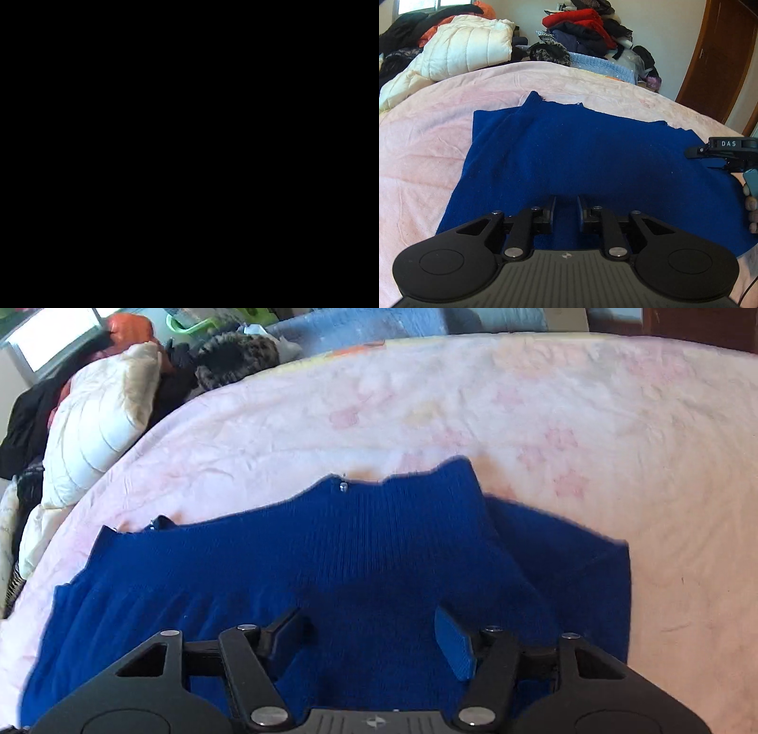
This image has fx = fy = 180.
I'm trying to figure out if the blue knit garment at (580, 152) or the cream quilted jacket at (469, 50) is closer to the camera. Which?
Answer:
The blue knit garment is nearer.
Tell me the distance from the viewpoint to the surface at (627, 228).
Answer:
About 9.1 cm from the camera.
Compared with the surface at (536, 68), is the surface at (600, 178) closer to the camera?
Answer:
Yes
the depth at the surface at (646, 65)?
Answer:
153.0 cm or so.
